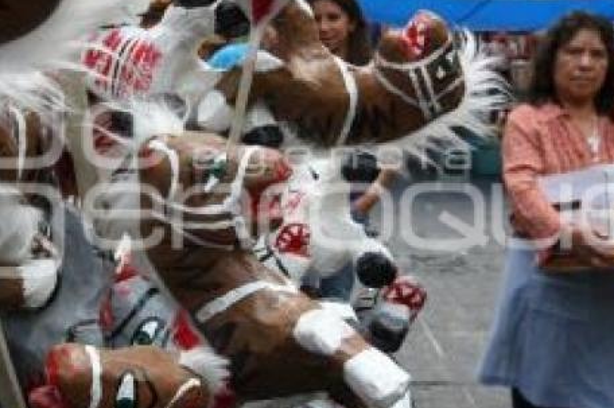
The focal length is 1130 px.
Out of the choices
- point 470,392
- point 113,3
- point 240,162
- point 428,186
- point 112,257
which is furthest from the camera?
point 470,392

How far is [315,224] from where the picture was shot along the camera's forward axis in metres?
1.98

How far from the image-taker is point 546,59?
300cm

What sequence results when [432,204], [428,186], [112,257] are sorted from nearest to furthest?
[112,257]
[428,186]
[432,204]

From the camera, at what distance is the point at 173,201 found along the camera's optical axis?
1.40 meters

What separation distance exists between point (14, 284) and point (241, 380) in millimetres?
326

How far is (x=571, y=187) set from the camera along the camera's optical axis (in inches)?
107

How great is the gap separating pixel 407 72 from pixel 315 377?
0.62m

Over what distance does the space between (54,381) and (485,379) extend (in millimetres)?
2155

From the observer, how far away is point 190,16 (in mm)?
1832

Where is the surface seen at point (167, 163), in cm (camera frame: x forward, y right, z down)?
(140, -17, -5)

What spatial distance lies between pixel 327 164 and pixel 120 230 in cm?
56

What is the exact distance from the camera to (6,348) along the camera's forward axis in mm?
1427

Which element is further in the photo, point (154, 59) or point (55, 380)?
point (154, 59)

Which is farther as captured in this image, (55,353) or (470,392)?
(470,392)

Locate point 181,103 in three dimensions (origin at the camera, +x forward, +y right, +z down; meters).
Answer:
(1.93, -0.22, -0.17)

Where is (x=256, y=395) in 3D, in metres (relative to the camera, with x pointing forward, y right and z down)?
(1.46, -0.07, 0.25)

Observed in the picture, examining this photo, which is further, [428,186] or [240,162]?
[428,186]

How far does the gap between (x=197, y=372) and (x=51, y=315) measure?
26cm

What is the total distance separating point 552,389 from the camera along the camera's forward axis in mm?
2955

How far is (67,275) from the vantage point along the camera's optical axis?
1.57 meters

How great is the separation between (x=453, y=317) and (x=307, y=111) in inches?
148

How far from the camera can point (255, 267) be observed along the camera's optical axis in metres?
1.47
